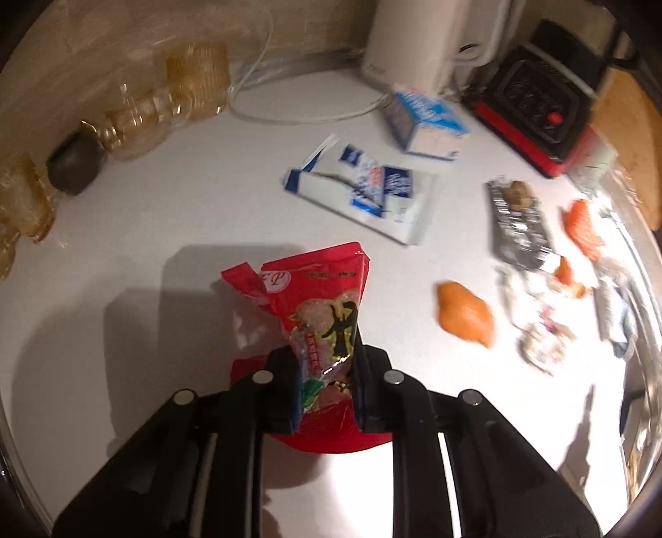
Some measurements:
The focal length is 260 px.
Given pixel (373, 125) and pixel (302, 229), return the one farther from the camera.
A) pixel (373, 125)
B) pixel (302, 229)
A
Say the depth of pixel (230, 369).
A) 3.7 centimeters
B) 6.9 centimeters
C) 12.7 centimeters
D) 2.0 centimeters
C
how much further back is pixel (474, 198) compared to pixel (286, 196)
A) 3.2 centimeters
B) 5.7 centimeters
A
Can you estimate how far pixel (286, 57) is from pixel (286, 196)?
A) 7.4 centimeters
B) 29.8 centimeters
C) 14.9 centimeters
B
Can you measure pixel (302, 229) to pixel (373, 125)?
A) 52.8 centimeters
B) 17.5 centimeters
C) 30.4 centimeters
B
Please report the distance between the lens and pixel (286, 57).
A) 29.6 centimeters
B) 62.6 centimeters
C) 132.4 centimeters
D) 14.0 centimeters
A
